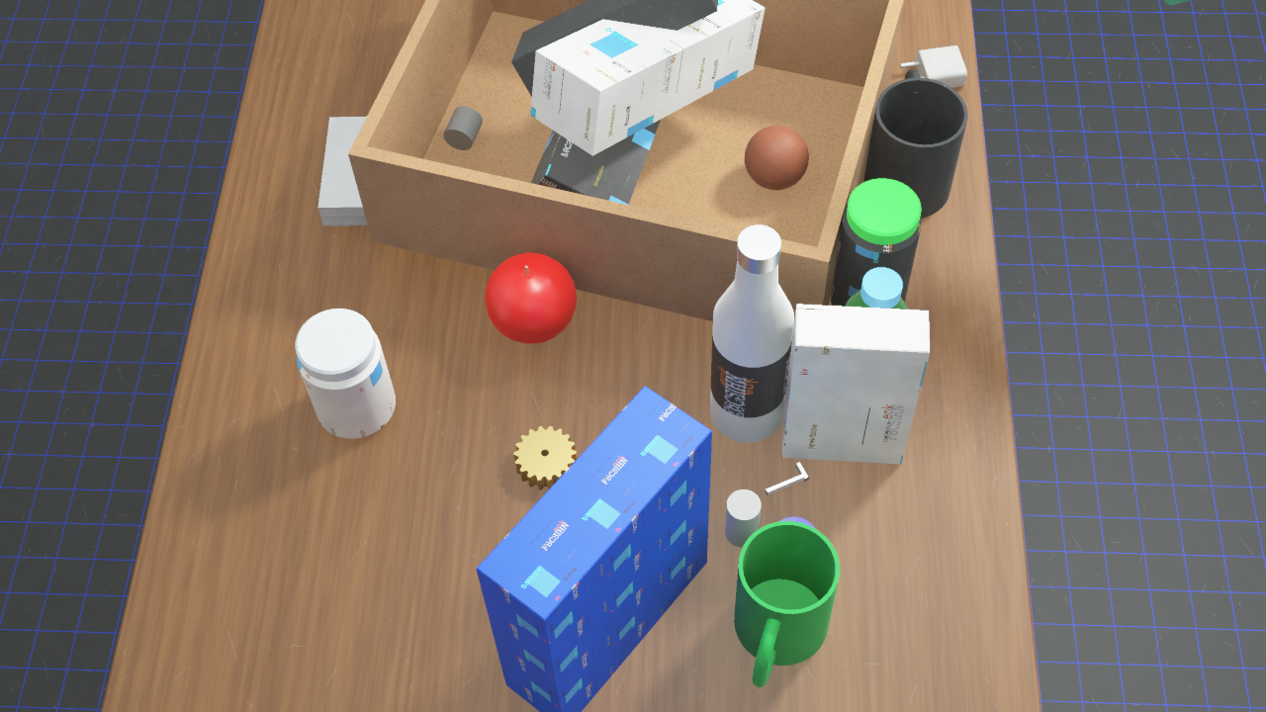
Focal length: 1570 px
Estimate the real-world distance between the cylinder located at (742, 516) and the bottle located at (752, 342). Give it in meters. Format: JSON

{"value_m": 0.13}

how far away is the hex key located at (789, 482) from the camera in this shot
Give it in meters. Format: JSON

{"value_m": 1.24}

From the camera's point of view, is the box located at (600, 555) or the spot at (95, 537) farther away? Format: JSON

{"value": "spot at (95, 537)"}

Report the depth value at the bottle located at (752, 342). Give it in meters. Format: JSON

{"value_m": 1.14}

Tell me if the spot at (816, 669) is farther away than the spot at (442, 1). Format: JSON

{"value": false}

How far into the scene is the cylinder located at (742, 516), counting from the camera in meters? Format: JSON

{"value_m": 1.17}

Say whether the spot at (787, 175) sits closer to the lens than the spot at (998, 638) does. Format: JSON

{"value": false}

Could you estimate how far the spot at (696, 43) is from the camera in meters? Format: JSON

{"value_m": 1.29}

